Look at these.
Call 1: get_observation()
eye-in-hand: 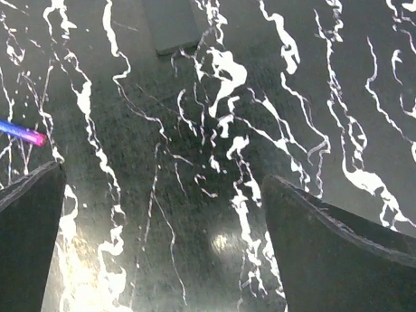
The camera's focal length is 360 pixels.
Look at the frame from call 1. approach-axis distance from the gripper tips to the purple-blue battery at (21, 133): 0.12 meters.
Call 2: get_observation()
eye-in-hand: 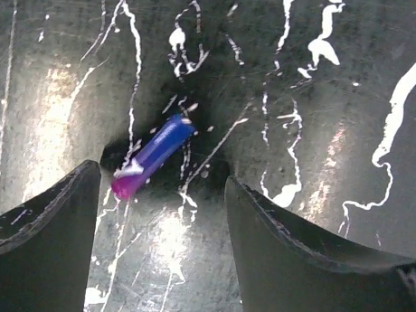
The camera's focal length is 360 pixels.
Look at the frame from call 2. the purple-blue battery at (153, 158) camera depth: 0.15 meters.
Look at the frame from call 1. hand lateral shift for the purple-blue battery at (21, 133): Left 0.12 meters.
